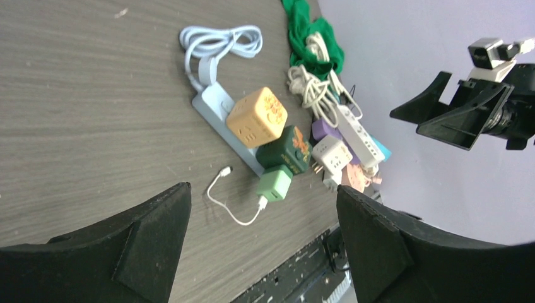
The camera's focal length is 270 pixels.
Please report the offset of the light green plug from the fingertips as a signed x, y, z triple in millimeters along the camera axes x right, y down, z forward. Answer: (14, 17, 216)
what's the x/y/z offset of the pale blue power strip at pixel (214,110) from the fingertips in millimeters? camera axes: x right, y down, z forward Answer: (-67, -74, 214)
